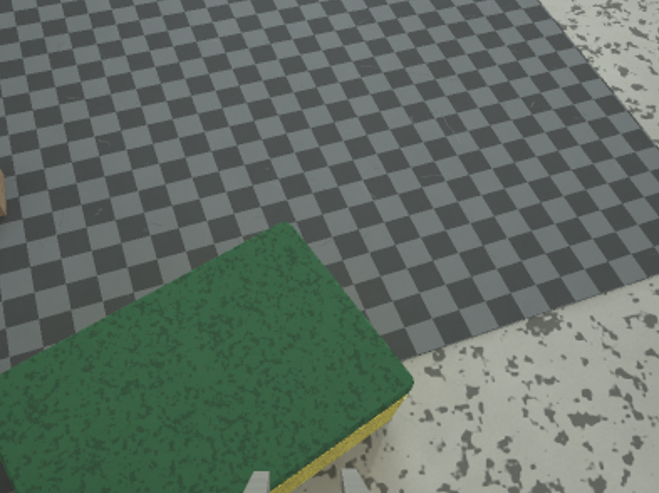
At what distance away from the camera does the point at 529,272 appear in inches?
9.53

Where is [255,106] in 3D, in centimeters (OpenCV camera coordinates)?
(-3.5, -6.6, 27.7)

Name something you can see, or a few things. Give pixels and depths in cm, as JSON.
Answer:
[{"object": "sponge", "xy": [186, 415], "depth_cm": 16.1}]

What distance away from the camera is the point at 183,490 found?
0.151 meters

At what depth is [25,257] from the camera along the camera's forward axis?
225 mm

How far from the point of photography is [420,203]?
0.256 meters

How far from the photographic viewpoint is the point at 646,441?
0.688 feet

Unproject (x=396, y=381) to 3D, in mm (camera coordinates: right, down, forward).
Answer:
(20, 40, 172)

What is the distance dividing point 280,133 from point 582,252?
0.141 meters

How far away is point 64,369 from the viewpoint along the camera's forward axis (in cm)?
16.5

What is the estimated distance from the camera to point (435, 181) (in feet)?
0.862

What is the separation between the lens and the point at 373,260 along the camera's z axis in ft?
0.782
